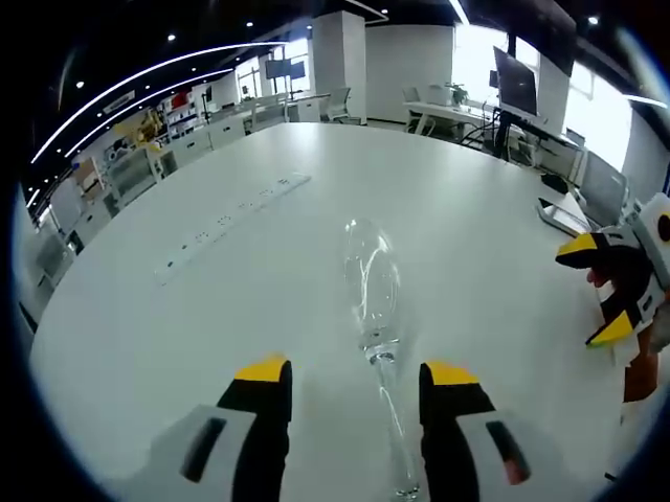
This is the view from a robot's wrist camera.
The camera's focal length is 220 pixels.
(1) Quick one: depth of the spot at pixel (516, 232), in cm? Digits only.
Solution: 24.9
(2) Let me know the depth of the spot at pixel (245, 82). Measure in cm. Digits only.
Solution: 390.0
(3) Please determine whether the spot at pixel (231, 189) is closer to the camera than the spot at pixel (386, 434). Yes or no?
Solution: no
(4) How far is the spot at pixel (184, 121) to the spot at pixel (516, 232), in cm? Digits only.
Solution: 783.1
